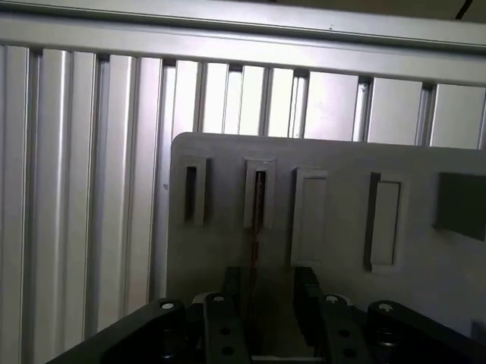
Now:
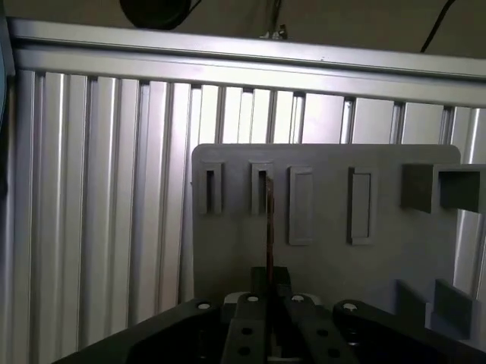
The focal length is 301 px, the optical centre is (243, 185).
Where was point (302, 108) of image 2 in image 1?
[305, 91]
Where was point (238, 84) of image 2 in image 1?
[223, 60]
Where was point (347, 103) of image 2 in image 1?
[361, 85]
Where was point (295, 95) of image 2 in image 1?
[295, 75]
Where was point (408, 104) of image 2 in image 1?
[439, 86]
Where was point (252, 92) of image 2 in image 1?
[241, 69]
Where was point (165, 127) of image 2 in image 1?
[130, 113]
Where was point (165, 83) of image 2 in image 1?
[129, 58]
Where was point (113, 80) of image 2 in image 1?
[63, 53]
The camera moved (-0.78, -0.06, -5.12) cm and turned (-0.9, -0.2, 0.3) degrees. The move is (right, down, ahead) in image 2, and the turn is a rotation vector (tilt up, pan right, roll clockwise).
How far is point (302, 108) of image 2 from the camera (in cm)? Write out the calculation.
In image 1: (305, 91)
Lens distortion: small
With the camera's turn undone = (305, 91) rotated by (0.9, 0.2, -0.3) degrees = (306, 85)
Shift in y = 85 - 108 = -23 px
Pixels from centre = 85 - 185 = -100 px
Depth = (focal length × move down - pixels from centre × move ahead) / shift = (301 × (-0.06) - (-100) × (-5.12)) / (-23) = (-18.06 - 512) / (-23) = -530.06 / (-23) = 23.0 cm
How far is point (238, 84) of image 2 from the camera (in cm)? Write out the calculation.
In image 1: (223, 60)
Lens distortion: small
With the camera's turn undone = (223, 60) rotated by (0.9, 0.2, -0.3) degrees = (223, 55)
Shift in y = 55 - 84 = -29 px
Pixels from centre = 55 - 185 = -130 px
Depth = (focal length × move down - pixels from centre × move ahead) / shift = (301 × (-0.06) - (-130) × (-5.12)) / (-29) = (-18.06 - 665.6) / (-29) = -683.66 / (-29) = 23.6 cm
